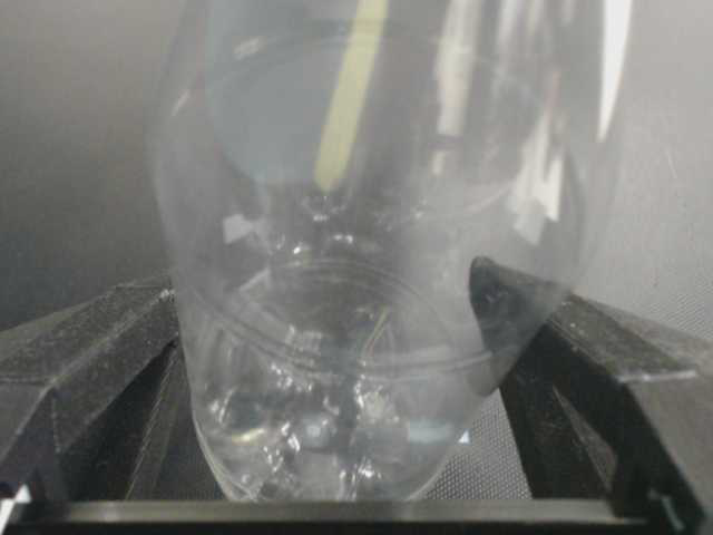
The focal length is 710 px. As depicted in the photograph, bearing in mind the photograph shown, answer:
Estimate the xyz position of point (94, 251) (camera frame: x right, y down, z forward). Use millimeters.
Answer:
(-66, -3, 187)

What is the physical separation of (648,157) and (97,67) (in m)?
0.17

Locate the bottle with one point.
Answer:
(357, 280)

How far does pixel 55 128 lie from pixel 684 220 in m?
0.19

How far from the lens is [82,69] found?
0.23 metres

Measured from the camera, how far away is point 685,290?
0.19 meters

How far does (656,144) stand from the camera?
218 mm

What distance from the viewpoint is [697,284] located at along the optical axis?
0.19 meters

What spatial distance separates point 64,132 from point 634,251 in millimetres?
168

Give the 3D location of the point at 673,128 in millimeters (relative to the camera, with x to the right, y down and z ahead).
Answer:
(103, -42, 221)

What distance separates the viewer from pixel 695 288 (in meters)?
0.19

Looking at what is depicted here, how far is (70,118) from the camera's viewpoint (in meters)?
0.21

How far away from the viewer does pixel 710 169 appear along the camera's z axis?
0.21 m

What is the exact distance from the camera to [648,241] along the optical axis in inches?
7.76
